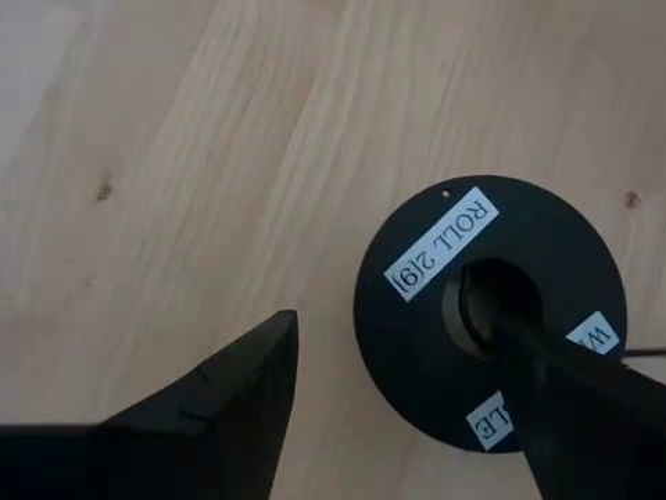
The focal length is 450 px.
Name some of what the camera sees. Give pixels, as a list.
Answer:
- flat black disc (491, 313)

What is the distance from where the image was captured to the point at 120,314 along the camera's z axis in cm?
14.7

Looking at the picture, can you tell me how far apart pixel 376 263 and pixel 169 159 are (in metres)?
0.09

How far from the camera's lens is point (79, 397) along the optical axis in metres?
0.14

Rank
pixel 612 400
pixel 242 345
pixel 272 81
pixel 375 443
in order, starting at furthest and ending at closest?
pixel 272 81
pixel 375 443
pixel 242 345
pixel 612 400

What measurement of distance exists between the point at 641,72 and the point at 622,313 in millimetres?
97

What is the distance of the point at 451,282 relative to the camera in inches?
4.27

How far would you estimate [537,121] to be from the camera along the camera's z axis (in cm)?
15.0

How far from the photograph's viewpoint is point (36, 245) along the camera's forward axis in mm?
152

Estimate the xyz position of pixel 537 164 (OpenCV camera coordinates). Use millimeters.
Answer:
(69, -29, 148)

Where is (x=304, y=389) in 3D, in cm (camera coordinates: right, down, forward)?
(-0.9, 4.4, 14.1)

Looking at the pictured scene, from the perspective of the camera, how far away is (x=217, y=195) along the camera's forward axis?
152 mm

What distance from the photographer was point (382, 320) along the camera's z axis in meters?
0.11

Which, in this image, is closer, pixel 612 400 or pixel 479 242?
pixel 612 400

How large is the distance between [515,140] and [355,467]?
0.387ft

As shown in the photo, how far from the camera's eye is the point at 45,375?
0.14 meters

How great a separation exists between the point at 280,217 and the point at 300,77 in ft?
0.16

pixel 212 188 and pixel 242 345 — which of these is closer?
pixel 242 345
